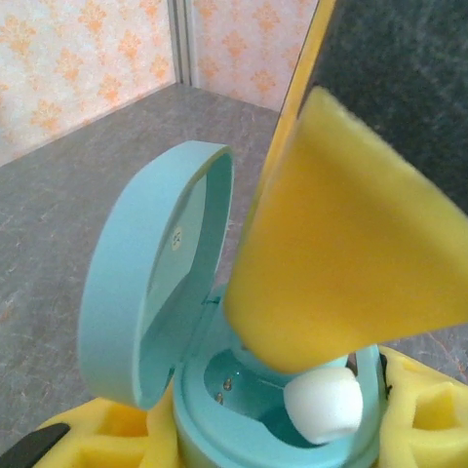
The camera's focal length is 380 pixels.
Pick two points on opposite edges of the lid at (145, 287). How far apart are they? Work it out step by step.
True size ≈ 4.7 cm
Edge pixels: (109, 398), (195, 141)
Size in the image = √((195 - 109)² + (398 - 141)²) = 271 px
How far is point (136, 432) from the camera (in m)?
0.069
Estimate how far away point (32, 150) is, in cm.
62.3
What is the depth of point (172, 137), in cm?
68.3
